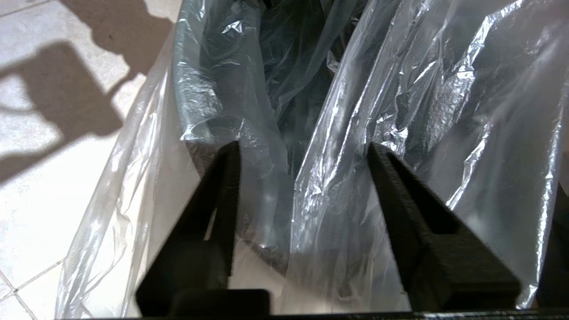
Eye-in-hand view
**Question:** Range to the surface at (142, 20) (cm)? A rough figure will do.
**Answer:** 43

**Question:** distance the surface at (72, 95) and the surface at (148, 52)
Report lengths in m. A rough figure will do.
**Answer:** 0.12

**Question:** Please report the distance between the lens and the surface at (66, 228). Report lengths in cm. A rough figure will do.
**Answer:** 35

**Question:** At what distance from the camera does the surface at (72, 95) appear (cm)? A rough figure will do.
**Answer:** 38

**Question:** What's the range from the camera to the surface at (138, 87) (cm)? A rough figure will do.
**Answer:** 41

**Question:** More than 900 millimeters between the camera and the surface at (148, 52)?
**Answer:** No.

